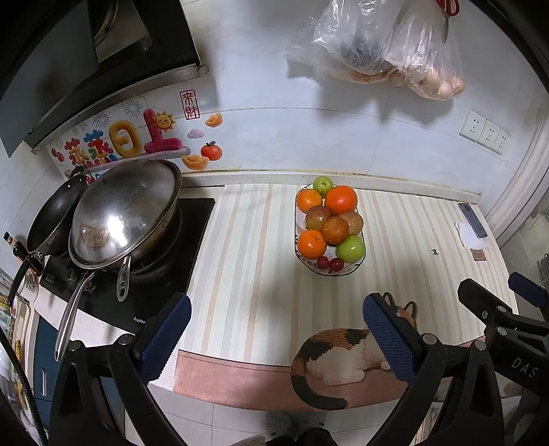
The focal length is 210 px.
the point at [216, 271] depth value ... 0.444 metres
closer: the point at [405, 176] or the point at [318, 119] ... The point at [318, 119]
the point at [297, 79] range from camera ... 0.363 metres
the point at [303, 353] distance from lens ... 0.336 metres
